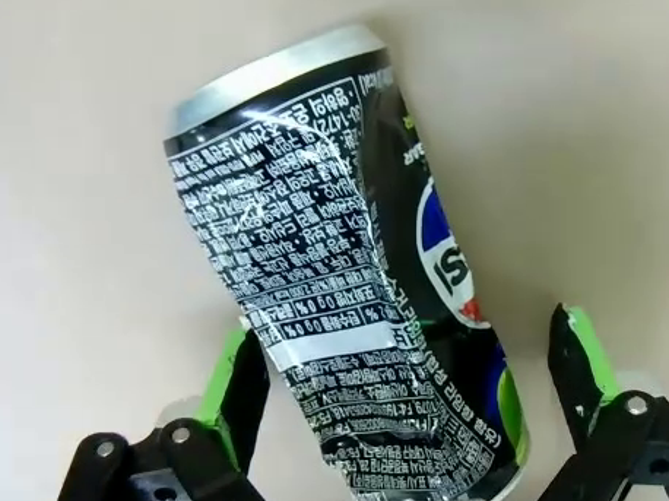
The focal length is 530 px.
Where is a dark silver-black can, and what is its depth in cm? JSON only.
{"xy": [333, 270], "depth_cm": 10.7}
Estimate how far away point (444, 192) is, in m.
0.14
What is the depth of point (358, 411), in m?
0.12
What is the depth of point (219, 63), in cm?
13.6
